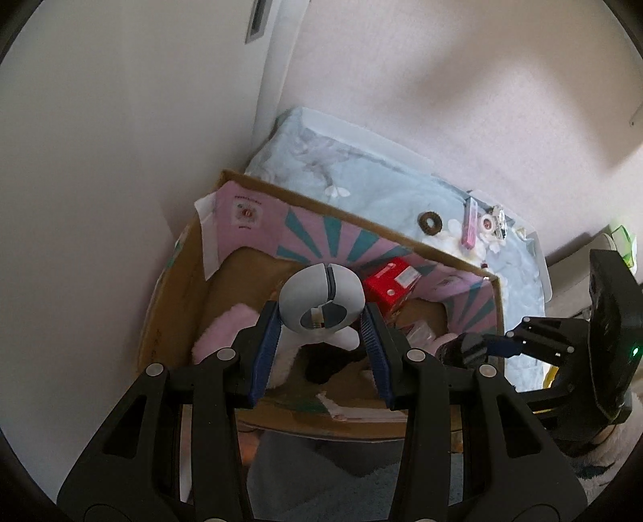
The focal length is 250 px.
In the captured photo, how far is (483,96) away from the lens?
0.265m

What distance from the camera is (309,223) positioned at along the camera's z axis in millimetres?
244

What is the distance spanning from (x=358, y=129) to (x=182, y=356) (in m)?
0.425

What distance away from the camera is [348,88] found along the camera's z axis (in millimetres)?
319

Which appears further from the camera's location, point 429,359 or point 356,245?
point 356,245

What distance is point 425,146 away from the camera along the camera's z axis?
388 mm

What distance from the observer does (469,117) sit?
12.14 inches

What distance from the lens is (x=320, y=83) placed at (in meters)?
0.317

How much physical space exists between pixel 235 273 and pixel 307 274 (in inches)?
7.51

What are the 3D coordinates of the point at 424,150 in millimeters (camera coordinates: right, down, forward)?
(193, -213, 395)

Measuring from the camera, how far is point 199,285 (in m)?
0.237

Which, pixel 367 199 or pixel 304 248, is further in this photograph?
pixel 367 199

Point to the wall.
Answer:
[482,80]

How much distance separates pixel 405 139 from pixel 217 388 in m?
0.456

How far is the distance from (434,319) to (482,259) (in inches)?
7.84

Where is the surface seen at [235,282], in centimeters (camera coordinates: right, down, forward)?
(-10.0, 2.0, 27.9)

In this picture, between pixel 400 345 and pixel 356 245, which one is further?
pixel 356 245

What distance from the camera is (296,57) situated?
27.7 centimetres
